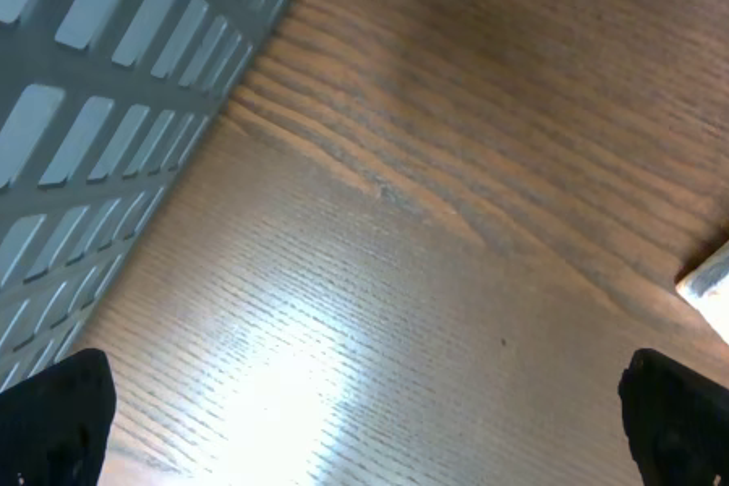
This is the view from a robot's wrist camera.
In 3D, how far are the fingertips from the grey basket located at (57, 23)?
9.1 centimeters away.
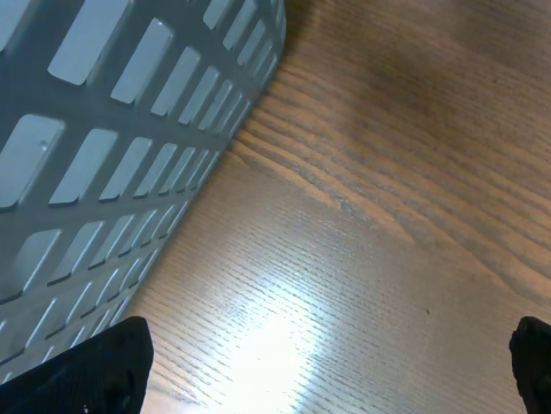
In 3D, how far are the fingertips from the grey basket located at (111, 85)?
9.1 centimeters away.
